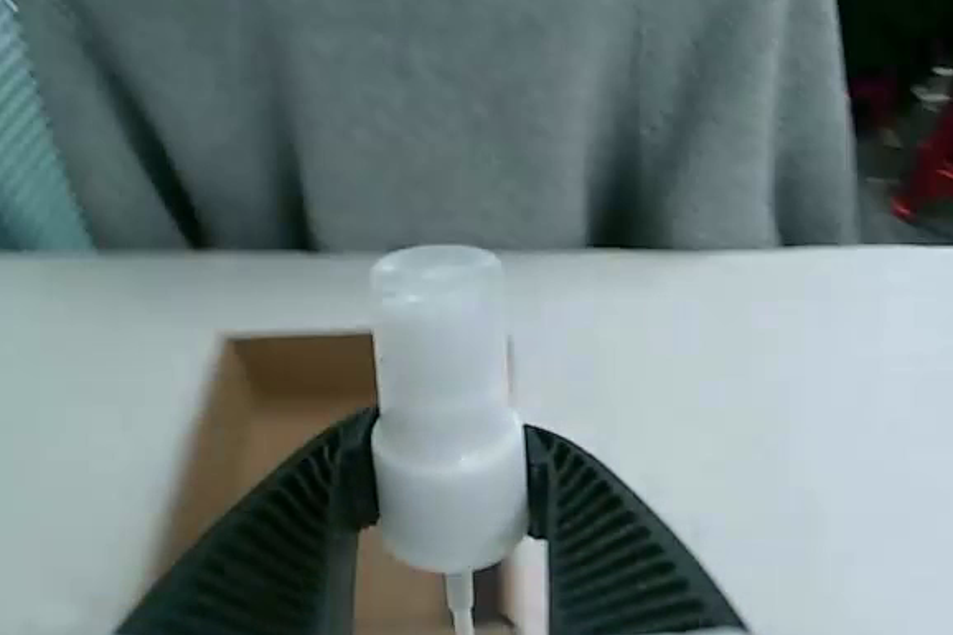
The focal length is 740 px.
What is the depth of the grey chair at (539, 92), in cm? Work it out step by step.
True size ~ 52.5 cm
Edges: (42, 92), (845, 92)
Size in the image = 845 - 42 = 803 px
Depth = focal length * true size / size in the image = 740 * 52.5 / 803 = 48.4 cm
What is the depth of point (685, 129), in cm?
48.9
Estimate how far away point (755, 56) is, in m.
0.455
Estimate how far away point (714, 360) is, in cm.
45.4
